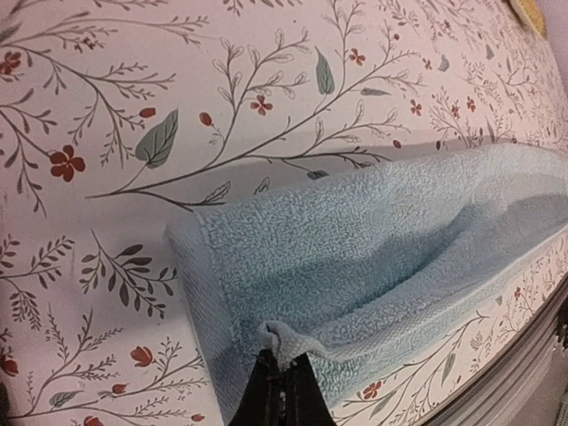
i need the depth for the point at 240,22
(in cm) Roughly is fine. Around 16 cm.
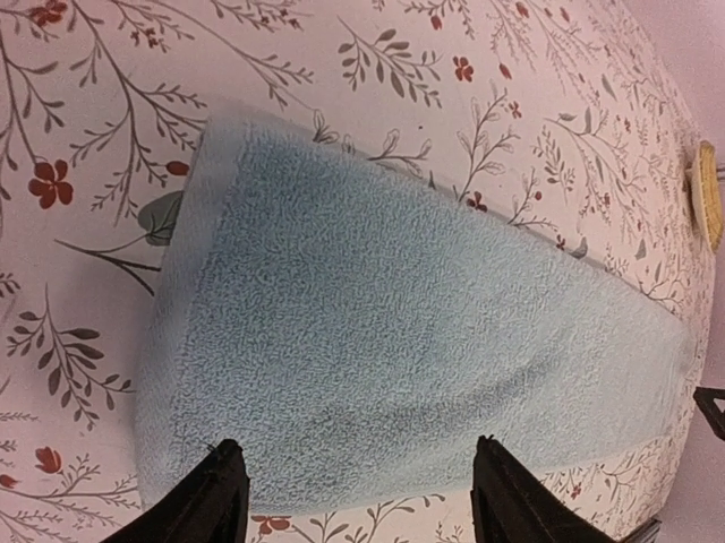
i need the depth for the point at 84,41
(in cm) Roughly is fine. Around 11 cm.
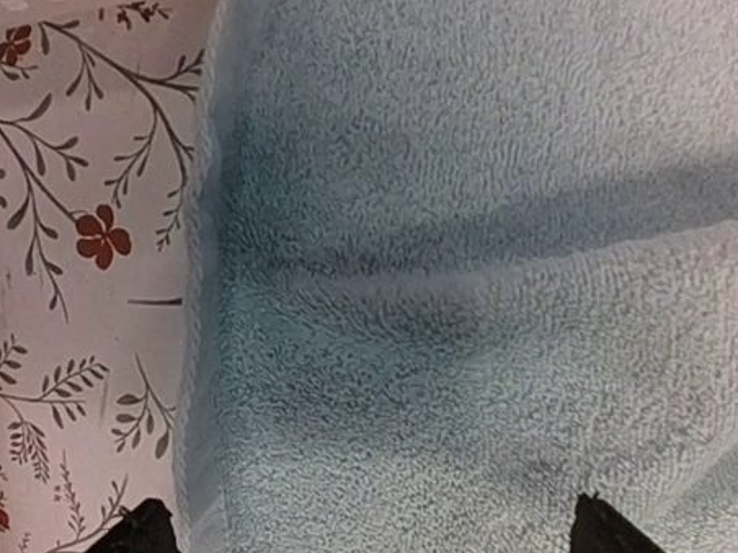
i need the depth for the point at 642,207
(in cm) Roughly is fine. Around 14 cm.
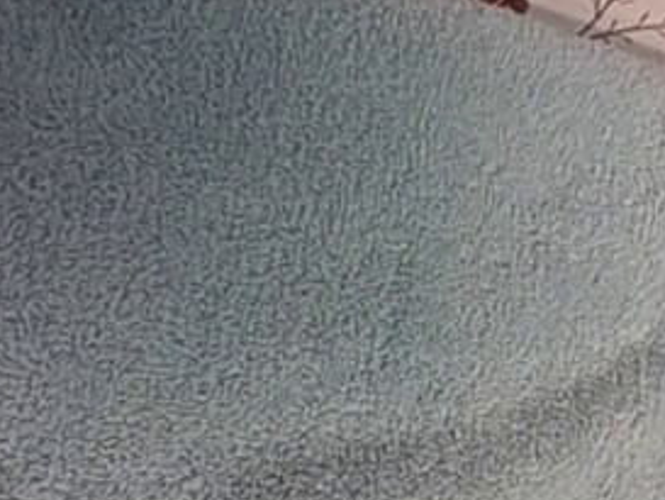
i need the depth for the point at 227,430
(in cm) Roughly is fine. Around 16 cm.
